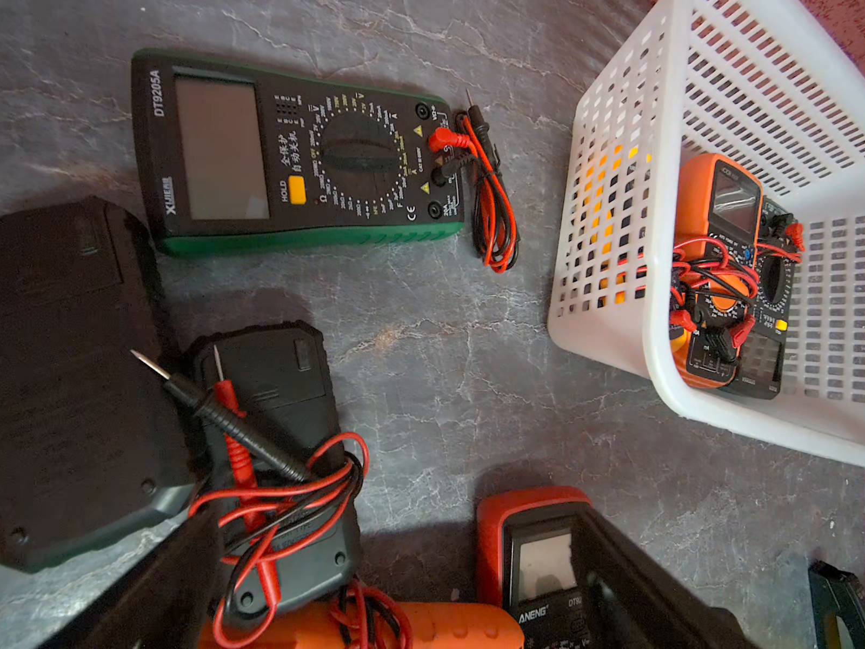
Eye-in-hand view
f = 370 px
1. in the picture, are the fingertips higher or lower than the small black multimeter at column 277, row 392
lower
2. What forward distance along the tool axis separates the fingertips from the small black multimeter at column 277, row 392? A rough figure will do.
0.07 metres
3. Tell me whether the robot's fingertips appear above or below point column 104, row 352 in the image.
below
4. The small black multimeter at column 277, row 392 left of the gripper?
yes
